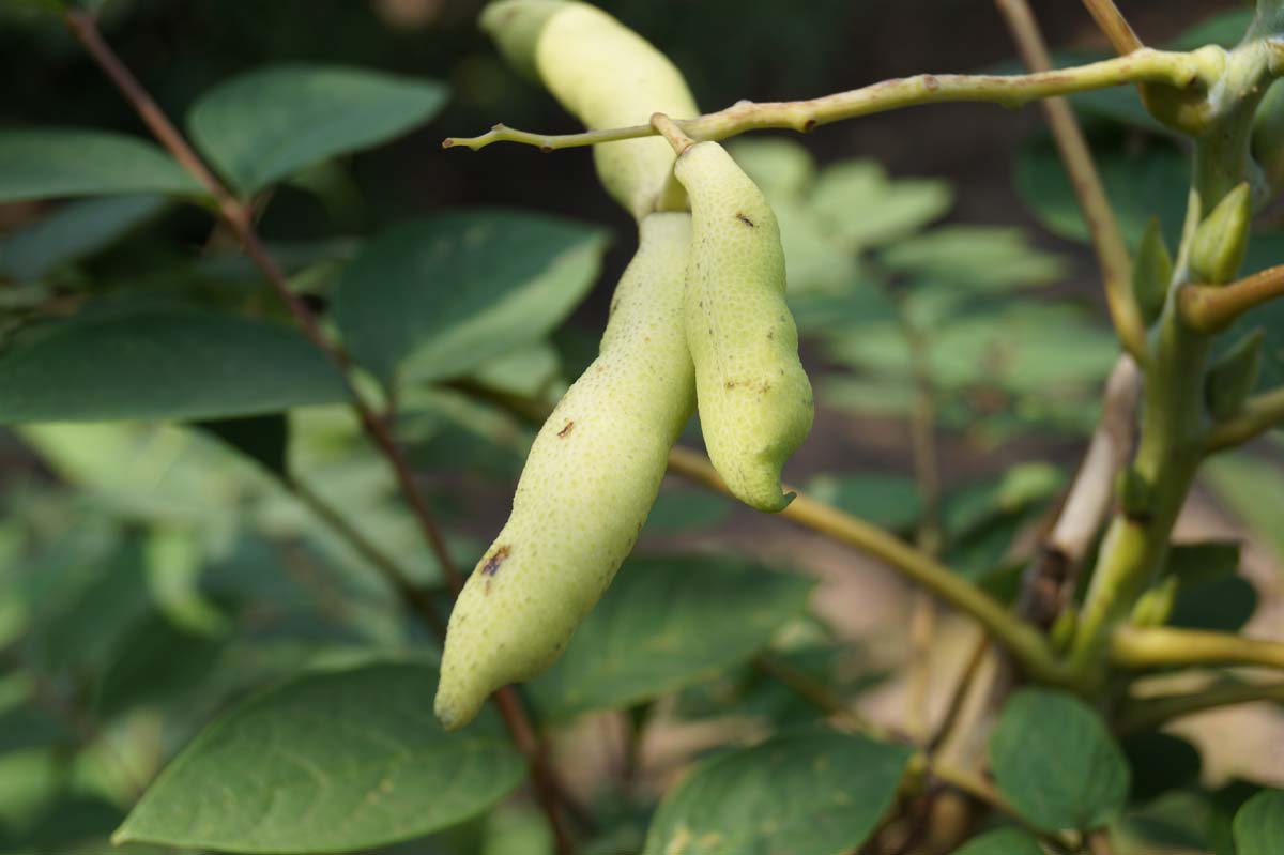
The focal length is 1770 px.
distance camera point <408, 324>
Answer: The camera is 35.2 centimeters from point <408, 324>.
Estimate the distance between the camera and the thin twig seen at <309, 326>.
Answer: Approximately 33.8 centimeters.
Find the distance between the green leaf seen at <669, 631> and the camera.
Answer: Roughly 33.9 centimeters.
